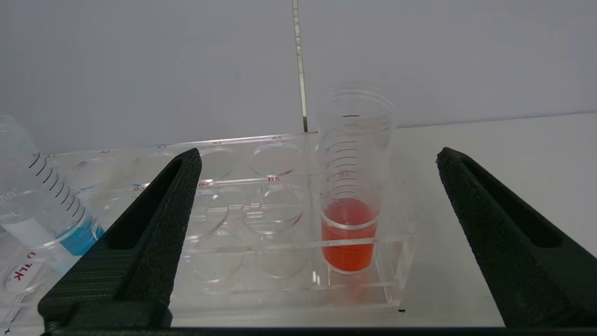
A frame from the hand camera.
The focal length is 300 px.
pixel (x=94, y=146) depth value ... 0.322 m.
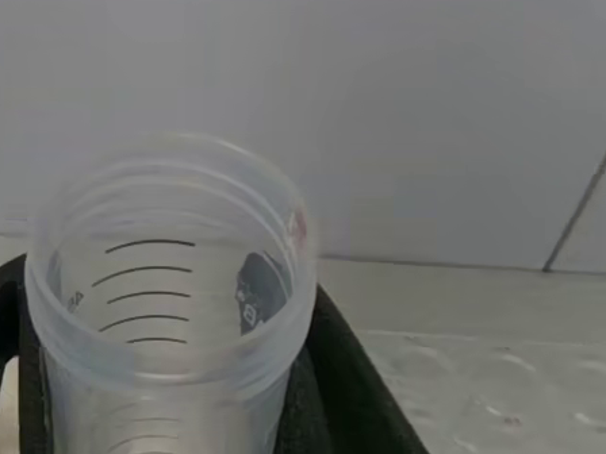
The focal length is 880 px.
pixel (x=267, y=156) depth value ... 0.478 m.
